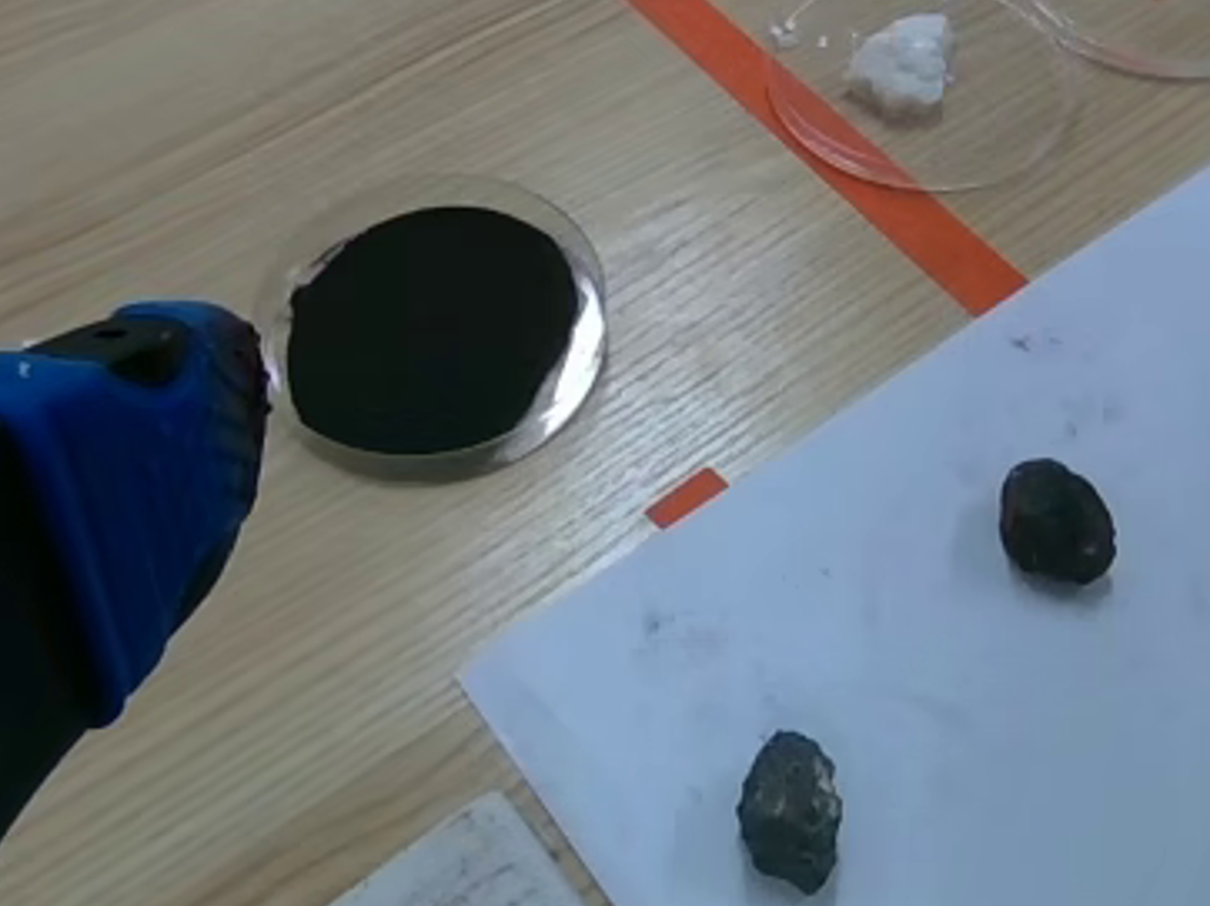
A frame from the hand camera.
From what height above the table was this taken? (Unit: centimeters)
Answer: 27.2
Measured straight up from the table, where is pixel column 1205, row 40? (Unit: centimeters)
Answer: 0.0
